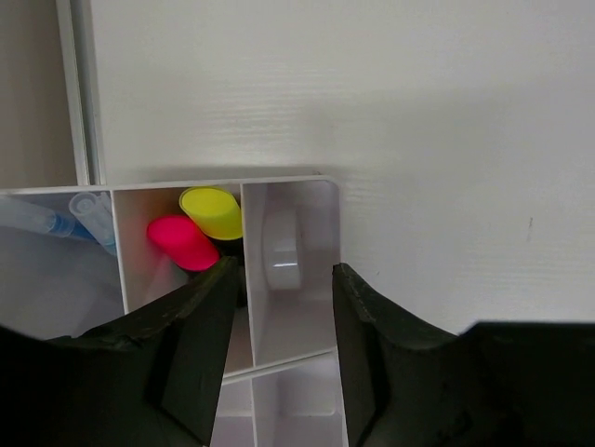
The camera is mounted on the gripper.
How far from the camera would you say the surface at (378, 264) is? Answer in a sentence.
The picture puts the surface at (378, 264) at a depth of 26.4 cm.
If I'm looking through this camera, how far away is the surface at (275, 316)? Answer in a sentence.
The distance from the camera to the surface at (275, 316) is 23.2 cm.
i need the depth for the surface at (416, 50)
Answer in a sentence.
From the look of it, the surface at (416, 50) is 24.1 cm from the camera.
